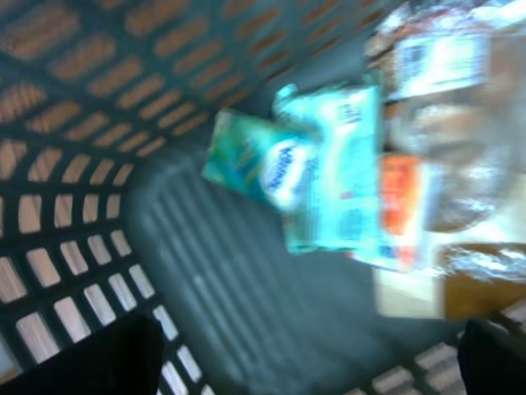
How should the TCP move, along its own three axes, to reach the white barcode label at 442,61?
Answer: 8.9 centimetres to the right / 5.1 centimetres up / 18.5 centimetres forward.
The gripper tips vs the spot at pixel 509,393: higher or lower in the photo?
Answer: Higher.
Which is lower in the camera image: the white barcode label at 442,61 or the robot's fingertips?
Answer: The robot's fingertips.
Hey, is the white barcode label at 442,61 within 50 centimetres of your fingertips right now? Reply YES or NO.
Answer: YES.
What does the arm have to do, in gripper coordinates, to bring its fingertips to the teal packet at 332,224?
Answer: 1.7 centimetres to the right / 4.7 centimetres down / 14.3 centimetres forward.
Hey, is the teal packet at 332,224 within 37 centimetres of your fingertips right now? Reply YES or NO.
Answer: YES.
